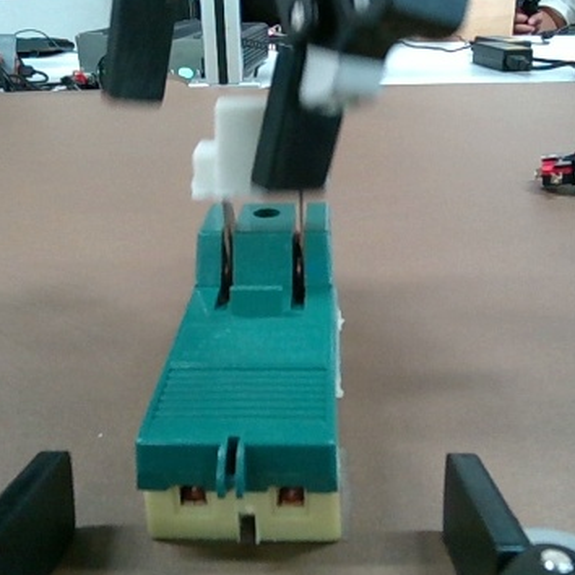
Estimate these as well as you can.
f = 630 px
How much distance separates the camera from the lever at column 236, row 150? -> 18.8 cm.
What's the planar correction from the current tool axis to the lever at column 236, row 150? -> 0.9 cm left; 9.0 cm up.
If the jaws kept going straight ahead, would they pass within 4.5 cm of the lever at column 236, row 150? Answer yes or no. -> No.
